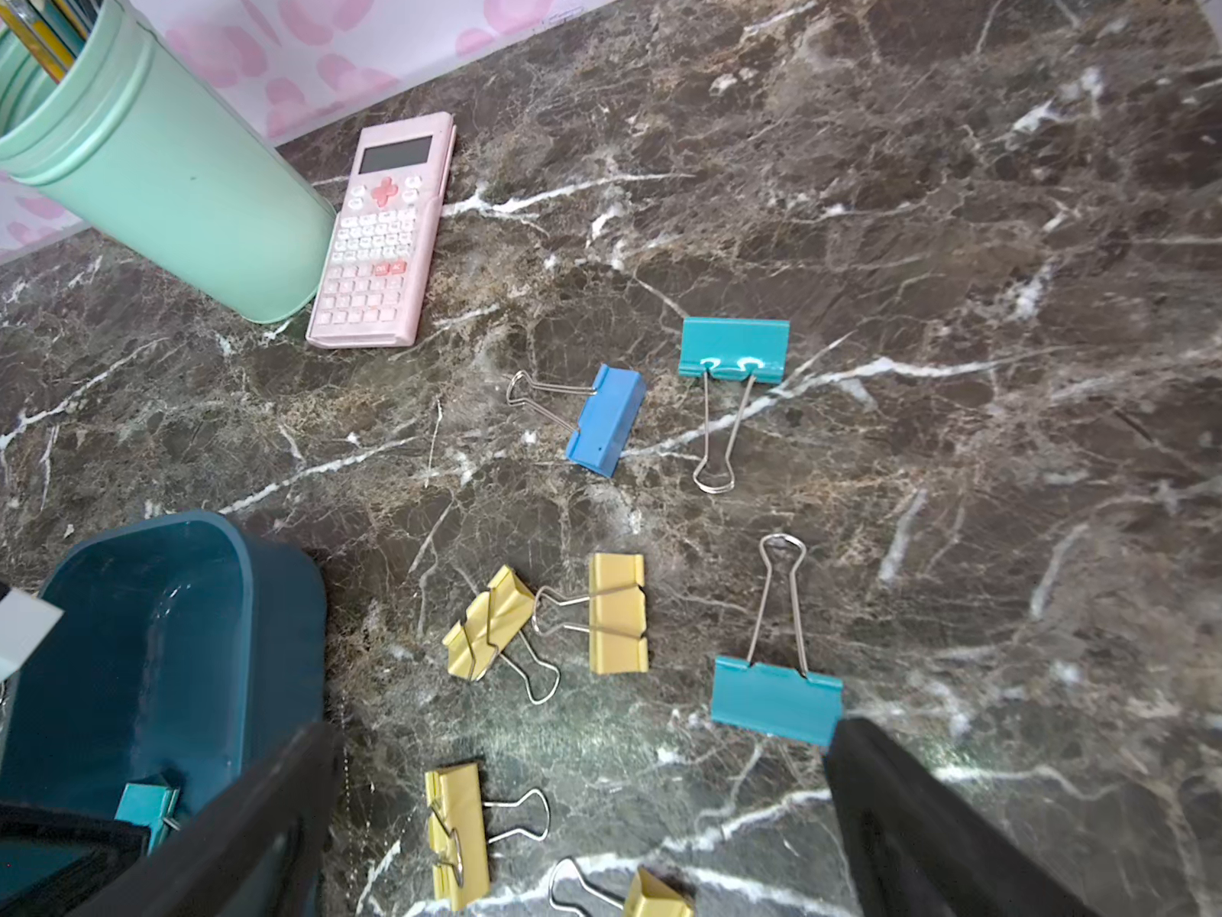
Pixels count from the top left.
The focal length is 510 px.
- I'm curious how long the pink calculator is.
- ~16.3 cm
- So how far away from us is the teal binder clip at (731,348) in this picture?
- ~25.3 cm
- How far apart, point to point, are the teal binder clip at (731,348) and the yellow binder clip at (614,628)?
- ~13.8 cm
